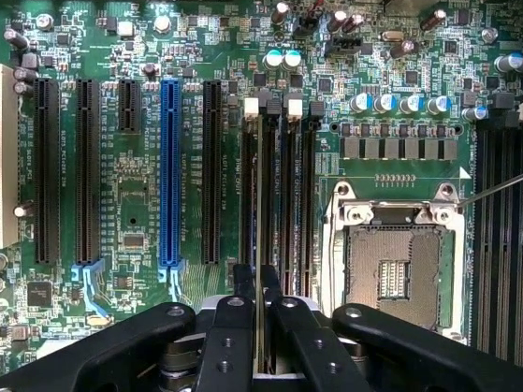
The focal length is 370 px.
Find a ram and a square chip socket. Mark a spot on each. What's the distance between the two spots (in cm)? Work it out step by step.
Ram: pixel (259, 196), depth ≈ 18.0 cm
Square chip socket: pixel (395, 265), depth ≈ 19.2 cm
Gap across the image ≈ 8.1 cm
Depth gap = 19.2 - 18.0 = 1.2 cm
Total distance = √(gap across the image² + depth gap²) = √(8.1² + 1.2²) = 8.2 cm
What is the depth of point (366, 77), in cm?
19.0
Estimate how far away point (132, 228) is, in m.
0.188
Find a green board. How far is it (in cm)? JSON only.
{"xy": [134, 177], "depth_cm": 18.7}
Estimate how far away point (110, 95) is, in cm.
18.6
